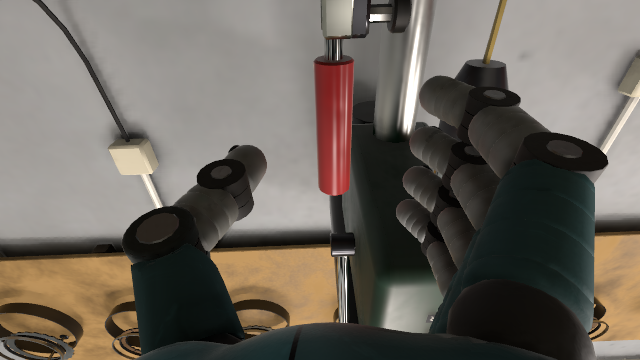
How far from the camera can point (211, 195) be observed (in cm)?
11.1

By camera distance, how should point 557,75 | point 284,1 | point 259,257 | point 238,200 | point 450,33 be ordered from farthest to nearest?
point 259,257 → point 557,75 → point 450,33 → point 284,1 → point 238,200

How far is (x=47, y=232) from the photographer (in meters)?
0.75

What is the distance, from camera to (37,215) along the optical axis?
0.72 m

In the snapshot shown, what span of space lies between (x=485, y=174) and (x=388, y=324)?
0.21 metres

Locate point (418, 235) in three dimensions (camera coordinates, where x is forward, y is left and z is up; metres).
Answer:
(0.148, -0.051, -0.029)

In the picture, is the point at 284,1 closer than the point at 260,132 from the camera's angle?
Yes

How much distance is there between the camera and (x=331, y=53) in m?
0.15

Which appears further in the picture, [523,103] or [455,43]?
[523,103]

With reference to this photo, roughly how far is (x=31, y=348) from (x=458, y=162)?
1.37 metres

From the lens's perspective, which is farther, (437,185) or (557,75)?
(557,75)

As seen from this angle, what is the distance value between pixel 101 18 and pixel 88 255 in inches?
23.14

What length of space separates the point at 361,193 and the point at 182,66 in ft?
1.40

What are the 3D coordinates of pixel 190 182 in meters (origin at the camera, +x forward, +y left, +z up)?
(0.673, 0.304, -0.006)

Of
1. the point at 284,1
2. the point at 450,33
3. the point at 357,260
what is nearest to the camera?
the point at 357,260

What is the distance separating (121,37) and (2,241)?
2.302 feet

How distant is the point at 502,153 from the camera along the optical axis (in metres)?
0.08

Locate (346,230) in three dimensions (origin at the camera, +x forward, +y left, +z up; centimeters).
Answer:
(47.8, -4.4, -8.4)

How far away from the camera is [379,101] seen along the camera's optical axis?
1.266 feet

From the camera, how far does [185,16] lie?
0.48 m

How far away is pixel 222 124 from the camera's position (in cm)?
59.2

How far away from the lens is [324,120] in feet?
0.54

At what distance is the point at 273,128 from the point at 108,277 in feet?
2.11
